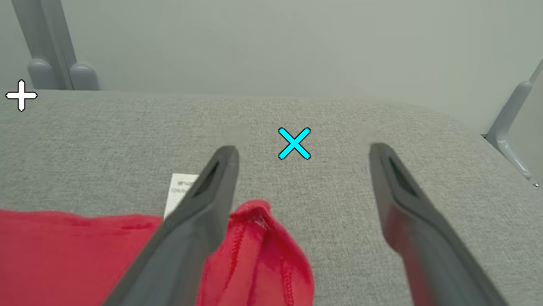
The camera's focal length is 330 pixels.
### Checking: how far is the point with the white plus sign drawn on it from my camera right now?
Seen from the camera, the point with the white plus sign drawn on it lies at a depth of 29 cm.

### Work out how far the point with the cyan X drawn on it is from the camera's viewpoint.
The camera is separated from the point with the cyan X drawn on it by 26 cm.

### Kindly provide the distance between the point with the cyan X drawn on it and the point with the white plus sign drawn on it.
The point with the cyan X drawn on it and the point with the white plus sign drawn on it sit about 24 cm from each other.

